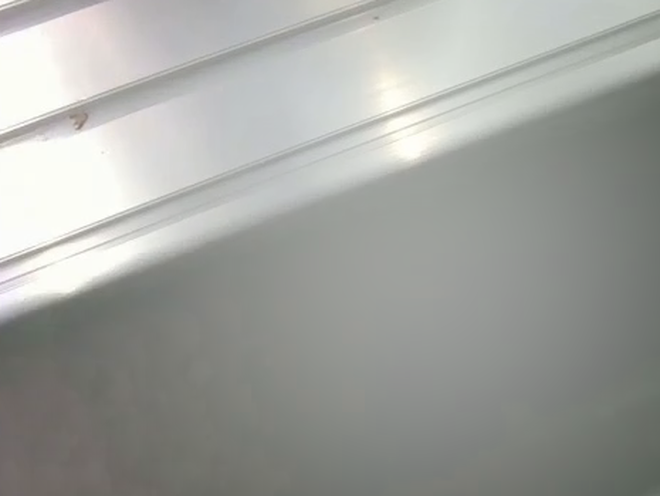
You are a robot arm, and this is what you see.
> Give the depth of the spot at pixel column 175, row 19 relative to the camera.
19.0 centimeters
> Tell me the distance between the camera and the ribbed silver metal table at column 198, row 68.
18.7 centimeters
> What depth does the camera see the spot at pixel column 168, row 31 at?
18.9 centimeters
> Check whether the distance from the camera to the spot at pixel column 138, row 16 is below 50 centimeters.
Yes
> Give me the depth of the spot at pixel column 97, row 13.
18.8 centimeters
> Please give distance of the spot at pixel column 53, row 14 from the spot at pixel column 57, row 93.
3.1 centimeters
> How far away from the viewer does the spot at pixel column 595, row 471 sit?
17.6 centimeters
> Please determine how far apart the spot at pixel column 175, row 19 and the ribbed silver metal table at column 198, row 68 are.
2.0 centimeters
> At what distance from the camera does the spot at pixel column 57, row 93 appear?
18.1 centimeters
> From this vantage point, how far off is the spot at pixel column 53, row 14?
18.9 centimeters
